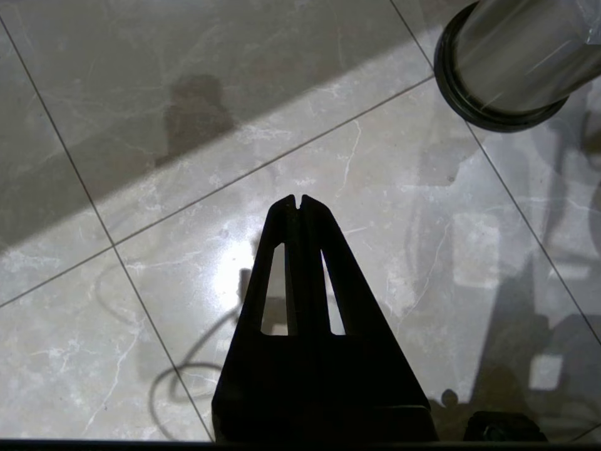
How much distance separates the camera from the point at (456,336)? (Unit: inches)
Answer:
The point at (456,336) is at a depth of 25.1 inches.
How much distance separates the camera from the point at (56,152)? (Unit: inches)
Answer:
The point at (56,152) is at a depth of 24.2 inches.
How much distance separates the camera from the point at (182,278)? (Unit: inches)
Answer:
The point at (182,278) is at a depth of 24.0 inches.
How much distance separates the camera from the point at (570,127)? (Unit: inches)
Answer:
The point at (570,127) is at a depth of 27.4 inches.
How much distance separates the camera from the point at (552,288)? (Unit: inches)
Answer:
The point at (552,288) is at a depth of 26.0 inches.
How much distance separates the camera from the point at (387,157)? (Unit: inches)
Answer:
The point at (387,157) is at a depth of 26.2 inches.
